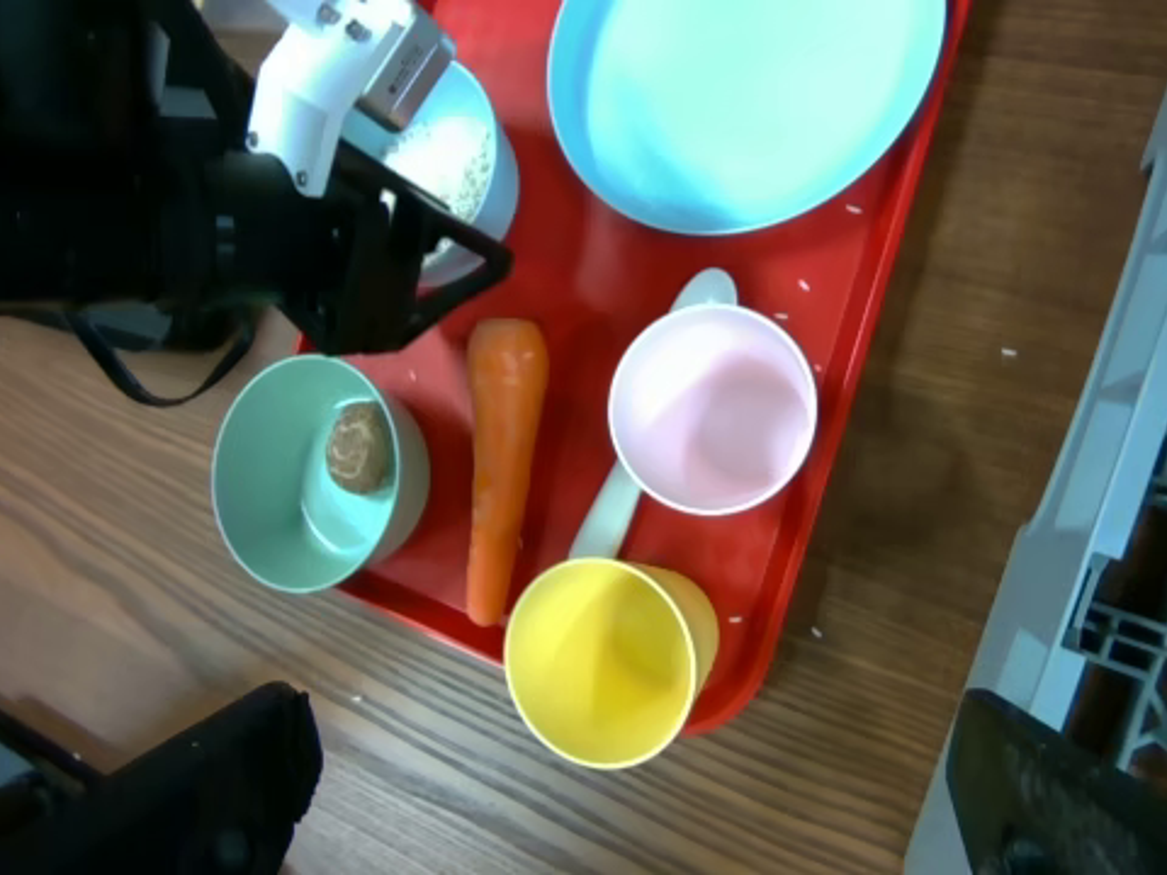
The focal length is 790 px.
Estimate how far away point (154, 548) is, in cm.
48.8
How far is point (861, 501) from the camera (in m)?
0.346
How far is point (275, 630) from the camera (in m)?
0.449
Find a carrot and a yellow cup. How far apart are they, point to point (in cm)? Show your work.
Carrot: pixel (511, 363), depth ≈ 36.6 cm
Yellow cup: pixel (613, 623), depth ≈ 35.8 cm
Difference in the image plane ≈ 12.8 cm
Depth difference = 36.6 - 35.8 = 0.8 cm
Total distance = sqrt(difference in the image plane^2 + depth difference^2) = sqrt(12.8^2 + 0.8^2) = 12.8 cm
